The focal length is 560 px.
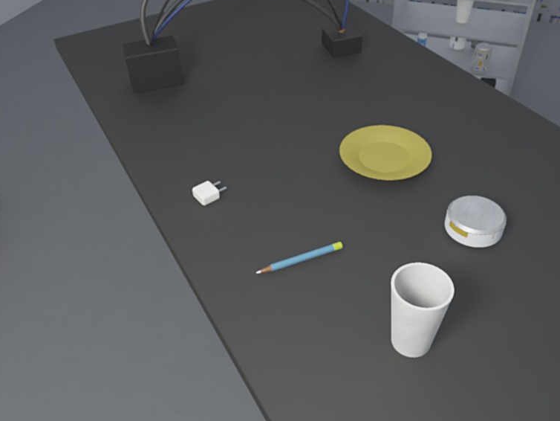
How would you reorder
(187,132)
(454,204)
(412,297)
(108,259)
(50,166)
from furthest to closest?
(50,166)
(108,259)
(187,132)
(454,204)
(412,297)

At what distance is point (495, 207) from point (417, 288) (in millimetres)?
241

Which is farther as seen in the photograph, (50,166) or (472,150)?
(50,166)

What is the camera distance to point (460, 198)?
862 millimetres

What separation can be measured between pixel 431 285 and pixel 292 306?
0.631 ft

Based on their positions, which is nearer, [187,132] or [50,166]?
[187,132]

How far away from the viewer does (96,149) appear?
8.434 ft

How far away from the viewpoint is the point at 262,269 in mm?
807

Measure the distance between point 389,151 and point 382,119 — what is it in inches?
4.33

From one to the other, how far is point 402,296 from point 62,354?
4.590 ft

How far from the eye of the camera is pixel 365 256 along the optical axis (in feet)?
2.715

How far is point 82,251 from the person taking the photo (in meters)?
2.090

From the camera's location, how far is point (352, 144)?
1016mm

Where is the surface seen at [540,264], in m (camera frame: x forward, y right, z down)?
(0.804, 0.376, 0.078)

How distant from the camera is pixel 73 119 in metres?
2.764

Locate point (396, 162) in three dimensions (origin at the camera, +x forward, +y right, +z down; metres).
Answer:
(0.984, 0.205, -0.084)

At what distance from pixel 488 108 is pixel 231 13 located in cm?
73.5

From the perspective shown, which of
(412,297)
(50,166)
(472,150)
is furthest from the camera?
(50,166)

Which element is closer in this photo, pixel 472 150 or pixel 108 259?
pixel 472 150

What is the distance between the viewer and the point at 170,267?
2015 mm

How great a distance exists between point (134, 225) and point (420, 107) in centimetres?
139.0

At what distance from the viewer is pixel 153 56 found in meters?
1.158

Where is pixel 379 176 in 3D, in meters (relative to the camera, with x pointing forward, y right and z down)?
(0.941, 0.167, -0.057)
